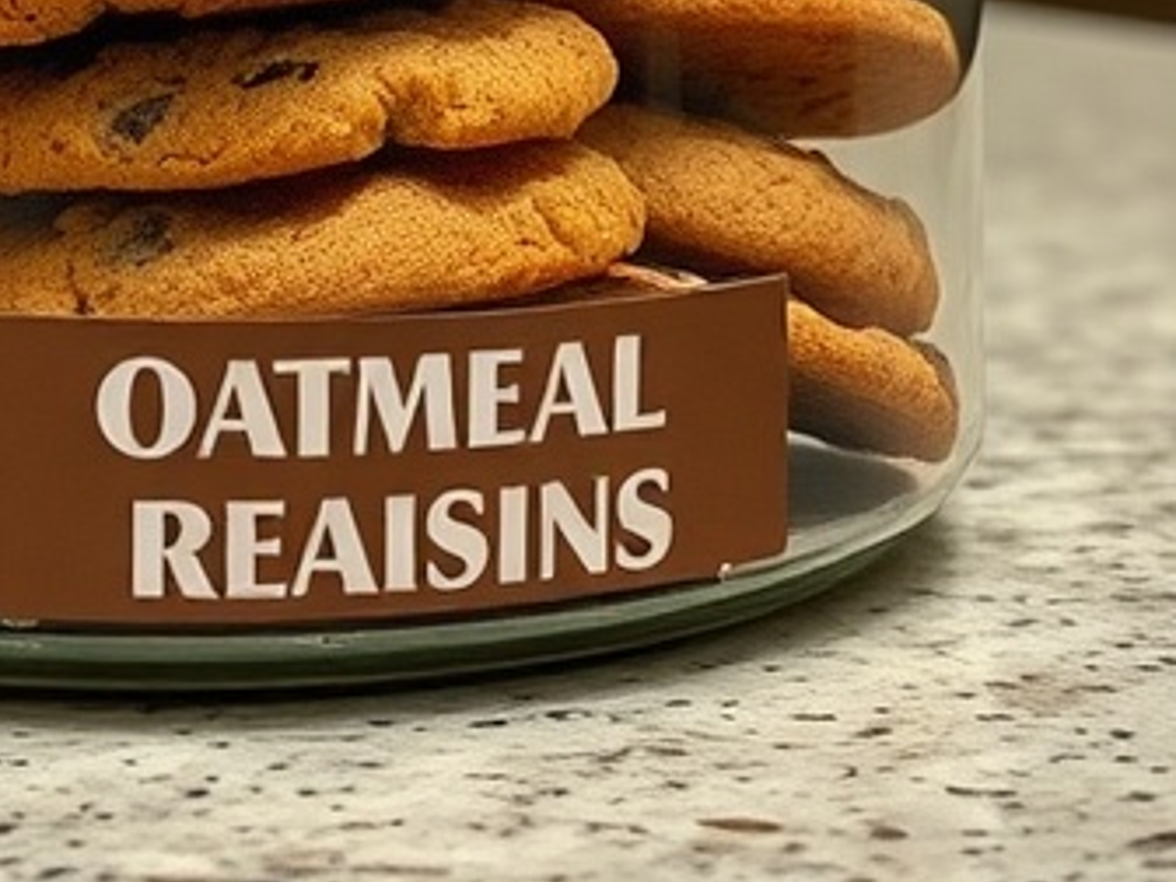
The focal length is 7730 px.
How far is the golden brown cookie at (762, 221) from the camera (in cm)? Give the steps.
Edge pixels: (581, 136), (934, 262)
True size: about 4.1 cm
Apparent size = sqrt((934 - 581)^2 + (262 - 136)^2) = 375 px
Distance = focal length * true size / apparent size = 7730 * 4.1 / 375 = 84.5 cm
